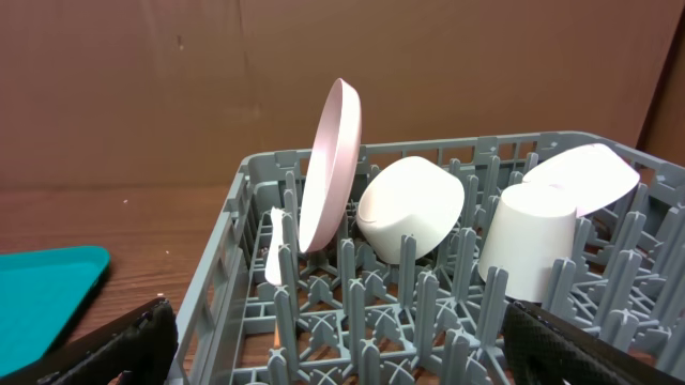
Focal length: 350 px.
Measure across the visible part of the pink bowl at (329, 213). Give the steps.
Actual span ≈ 15.3 cm
Edge pixels: (312, 250), (350, 86)
Apparent span = √((350 − 312)² + (250 − 86)²) = 168 px
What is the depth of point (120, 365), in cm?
7.2
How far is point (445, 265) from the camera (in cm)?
35.8
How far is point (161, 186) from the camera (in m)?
0.64
